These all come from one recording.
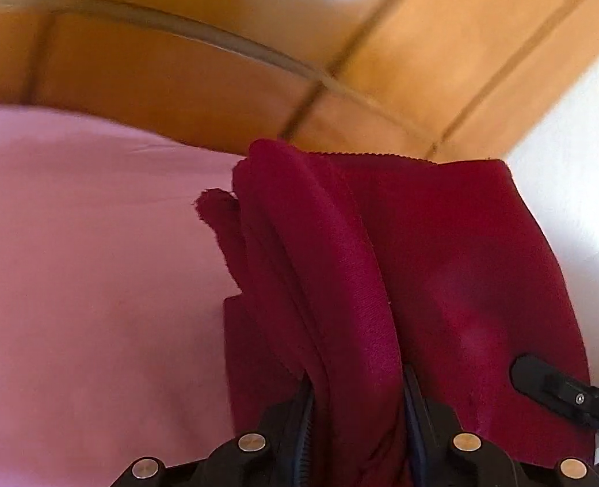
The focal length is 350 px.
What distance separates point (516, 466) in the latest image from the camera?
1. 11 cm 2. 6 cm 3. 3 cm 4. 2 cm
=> 2.
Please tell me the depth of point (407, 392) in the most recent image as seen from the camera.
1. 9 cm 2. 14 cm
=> 1.
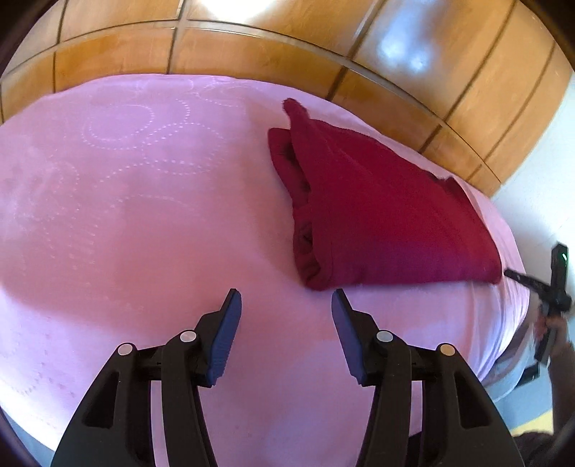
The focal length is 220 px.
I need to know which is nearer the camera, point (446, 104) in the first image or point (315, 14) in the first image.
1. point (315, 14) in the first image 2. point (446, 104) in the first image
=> 1.
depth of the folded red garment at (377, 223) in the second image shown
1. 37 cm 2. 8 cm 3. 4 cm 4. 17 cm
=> 4.
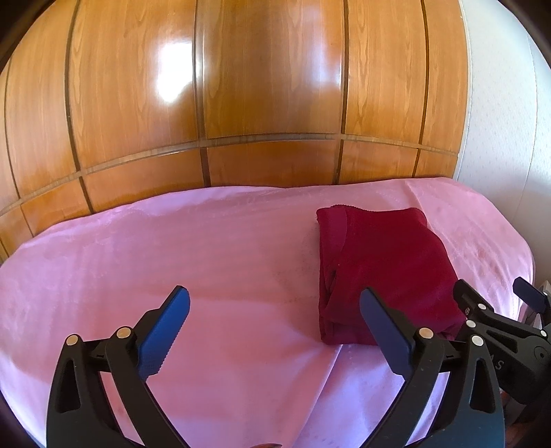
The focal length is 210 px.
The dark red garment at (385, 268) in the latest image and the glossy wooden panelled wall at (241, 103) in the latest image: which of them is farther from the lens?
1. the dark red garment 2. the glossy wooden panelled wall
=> 2.
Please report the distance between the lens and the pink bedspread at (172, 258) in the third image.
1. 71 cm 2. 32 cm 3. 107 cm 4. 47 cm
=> 2.
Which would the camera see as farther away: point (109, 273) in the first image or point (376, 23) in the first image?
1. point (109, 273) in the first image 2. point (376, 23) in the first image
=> 2.
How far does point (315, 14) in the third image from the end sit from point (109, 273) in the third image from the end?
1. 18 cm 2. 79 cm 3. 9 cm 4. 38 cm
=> 4.
